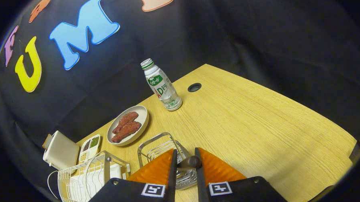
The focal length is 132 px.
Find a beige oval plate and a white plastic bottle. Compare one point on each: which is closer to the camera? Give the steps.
Beige oval plate: pixel (141, 112), depth ≈ 48.1 cm
White plastic bottle: pixel (162, 84), depth ≈ 36.4 cm
Compare the depths: 36.4 < 48.1
Closer: white plastic bottle
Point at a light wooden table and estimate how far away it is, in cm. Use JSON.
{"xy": [263, 129], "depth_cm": 22.3}
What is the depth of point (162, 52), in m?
0.56
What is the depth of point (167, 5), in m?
0.47
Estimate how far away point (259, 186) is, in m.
0.06
